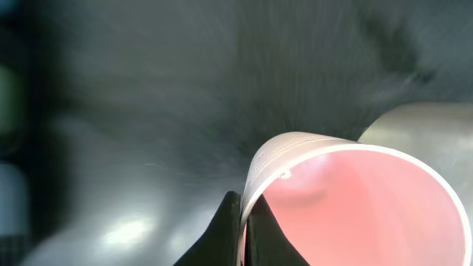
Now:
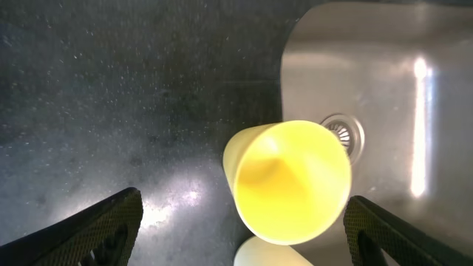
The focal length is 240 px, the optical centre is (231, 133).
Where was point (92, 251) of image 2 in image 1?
on the gripper
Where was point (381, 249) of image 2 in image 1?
on the gripper
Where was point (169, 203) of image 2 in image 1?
out of view
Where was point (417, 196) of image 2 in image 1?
out of view
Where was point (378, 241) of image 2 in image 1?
on the gripper
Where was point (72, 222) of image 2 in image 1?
on the gripper
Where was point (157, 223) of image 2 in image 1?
out of view
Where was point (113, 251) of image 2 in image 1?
on the gripper
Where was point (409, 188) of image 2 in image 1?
out of view
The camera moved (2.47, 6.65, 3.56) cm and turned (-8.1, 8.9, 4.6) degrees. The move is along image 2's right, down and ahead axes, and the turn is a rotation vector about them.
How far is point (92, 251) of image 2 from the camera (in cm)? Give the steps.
Match in image 1: it moves with the camera, so can't triangulate
Depth by eye ≈ 7.8 cm
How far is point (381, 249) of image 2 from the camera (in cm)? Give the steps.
Match in image 1: it moves with the camera, so can't triangulate
Depth by eye ≈ 6.5 cm
